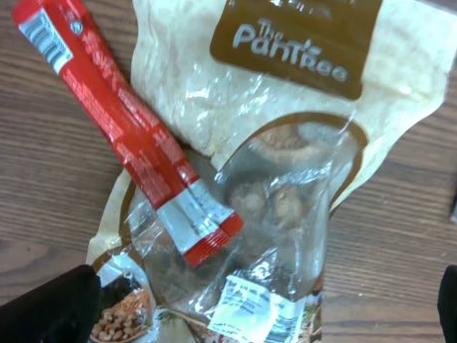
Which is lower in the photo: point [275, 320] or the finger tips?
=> point [275, 320]
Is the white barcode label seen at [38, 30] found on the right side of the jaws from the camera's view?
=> nope
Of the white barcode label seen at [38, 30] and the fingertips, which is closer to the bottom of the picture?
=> the fingertips
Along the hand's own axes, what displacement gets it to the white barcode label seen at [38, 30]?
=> left by 0.109 m, up by 0.066 m, forward by 0.097 m
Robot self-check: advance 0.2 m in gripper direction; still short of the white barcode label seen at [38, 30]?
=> nope
